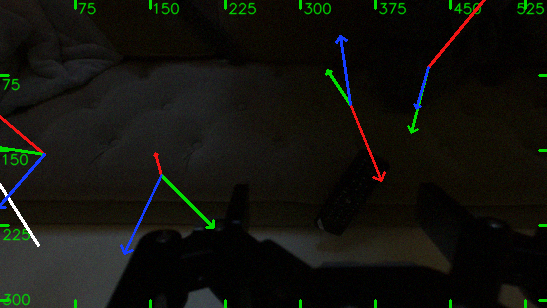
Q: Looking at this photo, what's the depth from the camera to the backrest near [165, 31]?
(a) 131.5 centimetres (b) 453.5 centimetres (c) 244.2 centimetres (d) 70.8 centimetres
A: d
